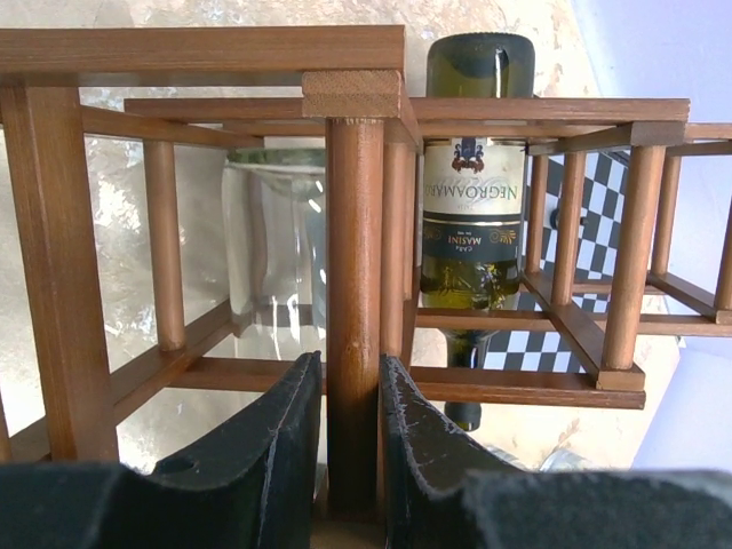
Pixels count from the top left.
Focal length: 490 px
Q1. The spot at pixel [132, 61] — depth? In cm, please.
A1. 10.0 cm

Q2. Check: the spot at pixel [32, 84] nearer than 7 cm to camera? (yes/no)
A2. No

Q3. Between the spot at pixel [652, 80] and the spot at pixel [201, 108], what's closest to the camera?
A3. The spot at pixel [201, 108]

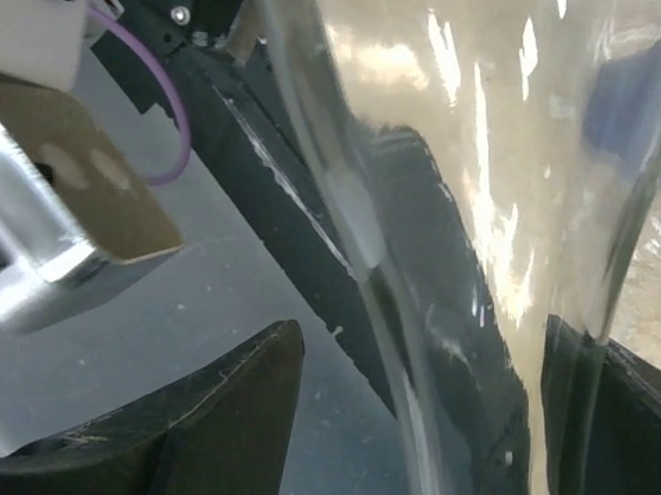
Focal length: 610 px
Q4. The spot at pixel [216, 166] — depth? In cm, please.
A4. 51.0 cm

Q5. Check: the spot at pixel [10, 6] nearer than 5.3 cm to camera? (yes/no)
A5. No

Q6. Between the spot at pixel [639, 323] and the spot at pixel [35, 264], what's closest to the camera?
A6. The spot at pixel [35, 264]

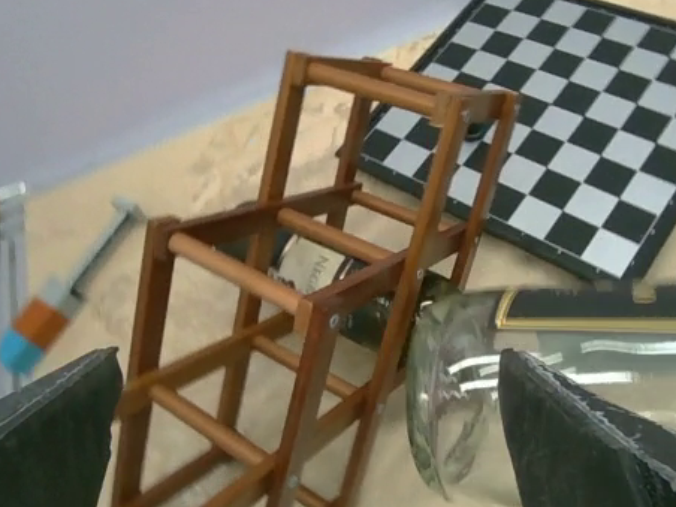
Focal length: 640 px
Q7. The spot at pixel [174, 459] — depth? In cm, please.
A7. 55.8 cm

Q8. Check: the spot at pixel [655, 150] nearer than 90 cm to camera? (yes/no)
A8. Yes

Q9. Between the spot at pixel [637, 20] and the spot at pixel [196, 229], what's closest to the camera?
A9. The spot at pixel [196, 229]

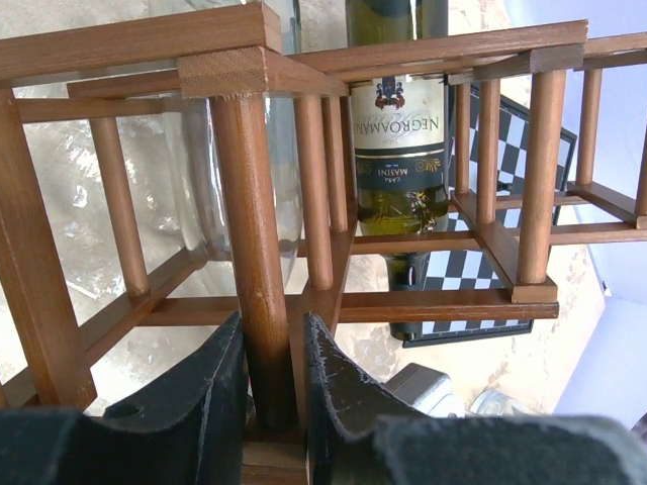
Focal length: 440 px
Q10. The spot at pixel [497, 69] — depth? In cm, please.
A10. 22.2 cm

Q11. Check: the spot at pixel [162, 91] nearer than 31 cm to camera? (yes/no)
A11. Yes

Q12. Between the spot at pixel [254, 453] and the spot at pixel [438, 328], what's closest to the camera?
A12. The spot at pixel [254, 453]

